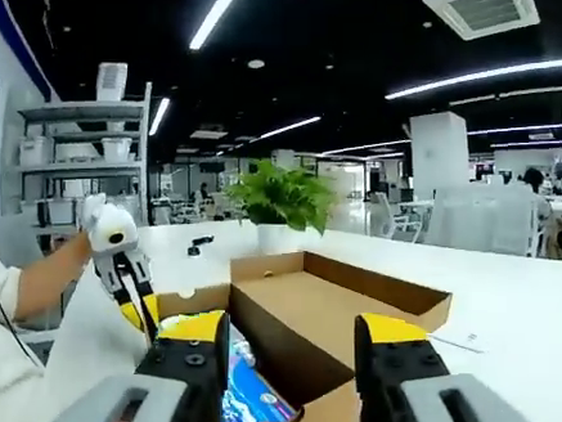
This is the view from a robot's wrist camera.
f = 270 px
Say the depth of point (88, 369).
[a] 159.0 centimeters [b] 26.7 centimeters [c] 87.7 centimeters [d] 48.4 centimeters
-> [b] 26.7 centimeters
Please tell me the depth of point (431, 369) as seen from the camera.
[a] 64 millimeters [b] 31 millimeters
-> [a] 64 millimeters
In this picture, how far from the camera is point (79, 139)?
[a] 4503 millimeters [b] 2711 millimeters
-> [b] 2711 millimeters
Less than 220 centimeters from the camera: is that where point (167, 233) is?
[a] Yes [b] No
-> [a] Yes
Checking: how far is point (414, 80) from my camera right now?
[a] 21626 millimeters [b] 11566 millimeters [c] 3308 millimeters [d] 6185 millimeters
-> [c] 3308 millimeters
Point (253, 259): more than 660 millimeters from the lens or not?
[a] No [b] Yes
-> [a] No
